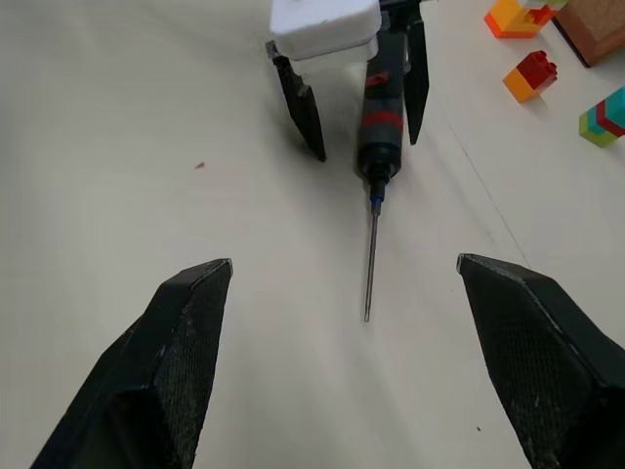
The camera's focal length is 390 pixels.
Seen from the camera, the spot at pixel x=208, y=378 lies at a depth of 8.2 cm.
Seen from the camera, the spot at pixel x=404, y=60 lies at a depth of 24.6 cm.
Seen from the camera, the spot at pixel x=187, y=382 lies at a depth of 6.9 cm.
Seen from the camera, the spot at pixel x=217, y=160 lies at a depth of 24.8 cm.
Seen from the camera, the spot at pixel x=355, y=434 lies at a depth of 20.8 cm.
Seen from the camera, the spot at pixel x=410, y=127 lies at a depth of 27.8 cm.
